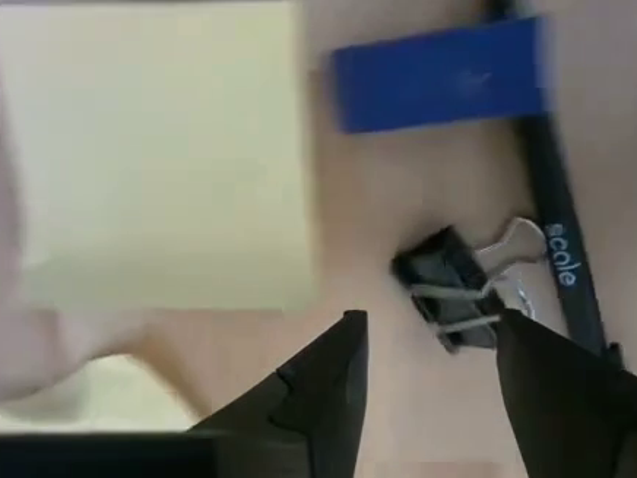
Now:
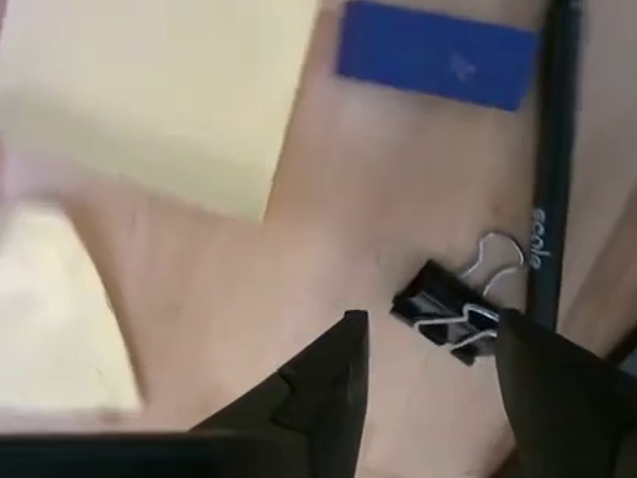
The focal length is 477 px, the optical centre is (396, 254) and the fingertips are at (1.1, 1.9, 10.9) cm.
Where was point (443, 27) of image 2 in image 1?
[439, 44]
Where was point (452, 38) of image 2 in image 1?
[453, 53]
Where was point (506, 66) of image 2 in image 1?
[514, 63]
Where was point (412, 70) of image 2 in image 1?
[421, 102]
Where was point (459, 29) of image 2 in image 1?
[457, 42]
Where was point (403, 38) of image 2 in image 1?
[401, 73]
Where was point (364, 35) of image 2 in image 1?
[361, 83]
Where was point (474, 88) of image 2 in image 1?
[489, 98]
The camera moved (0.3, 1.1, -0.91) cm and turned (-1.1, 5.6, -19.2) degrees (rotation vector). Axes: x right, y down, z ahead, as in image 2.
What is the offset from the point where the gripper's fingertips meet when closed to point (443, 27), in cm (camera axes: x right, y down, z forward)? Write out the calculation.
Same point in image 1: (439, 44)
Lens distortion: small
With the camera's turn undone = (439, 44) rotated by (1.1, -5.6, 19.2) degrees = (461, 54)
Parallax in y = 54 - 27 = 27 px
Pixels from centre = 54 - 254 = -200 px
Depth = (focal length * move down - pixels from centre * move ahead) / parallax = (477 * 1.1 - (-200) * (-0.91)) / 27 = (524.7 - 182) / 27 = 342.7 / 27 = 12.7 cm
Right of the camera = (x - centre x) * depth / focal length = (443 - 396) * 12.7 / 477 = 1.3 cm
Down from the camera = (y - centre y) * depth / focal length = (27 - 254) * 12.7 / 477 = -6.0 cm
From the fingertips = (right, down, depth) - fingertips = (1.3, -6.0, 12.7) - (1.1, 1.9, 10.9) = (0.2, -7.9, 1.8) cm
Between the fingers? no
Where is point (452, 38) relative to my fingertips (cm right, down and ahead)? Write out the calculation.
Same point in image 1: (453, 53)
Lens distortion: small
With the camera's turn undone = (453, 53) rotated by (1.1, -5.6, 19.2) degrees = (471, 67)
Parallax in y = 67 - 38 = 29 px
Pixels from centre = 67 - 254 = -187 px
Depth = (focal length * move down - pixels from centre * move ahead) / parallax = (477 * 1.1 - (-187) * (-0.91)) / 29 = (524.7 - 170.17) / 29 = 354.53 / 29 = 12.2 cm
Right of the camera = (x - centre x) * depth / focal length = (452 - 396) * 12.2 / 477 = 1.4 cm
Down from the camera = (y - centre y) * depth / focal length = (38 - 254) * 12.2 / 477 = -5.5 cm
From the fingertips = (right, down, depth) - fingertips = (1.4, -5.5, 12.2) - (1.1, 1.9, 10.9) = (0.3, -7.4, 1.3) cm
Between the fingers? no
